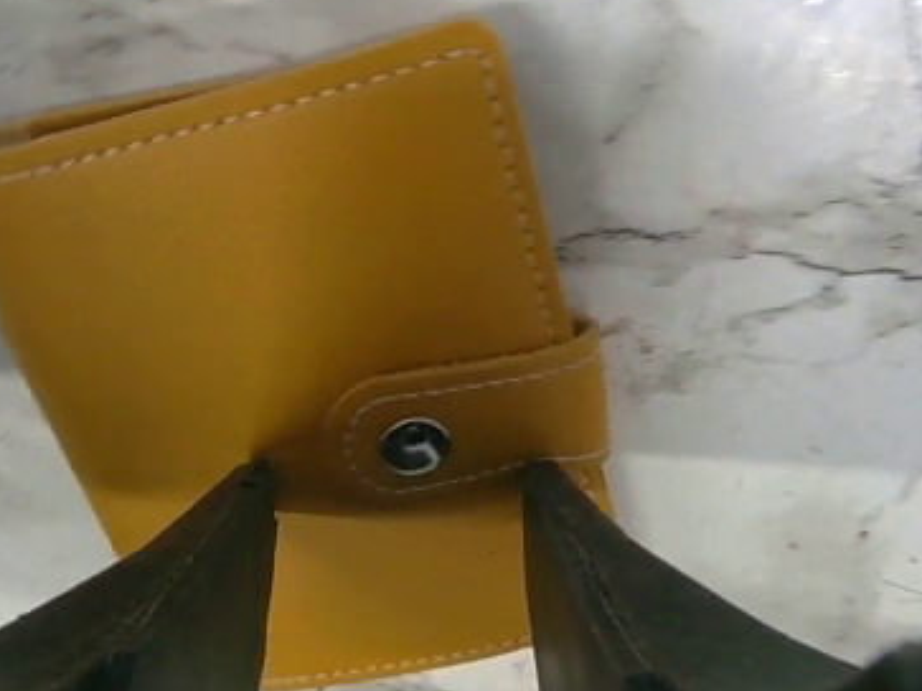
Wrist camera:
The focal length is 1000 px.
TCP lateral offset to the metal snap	Right 2 mm
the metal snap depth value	144 mm
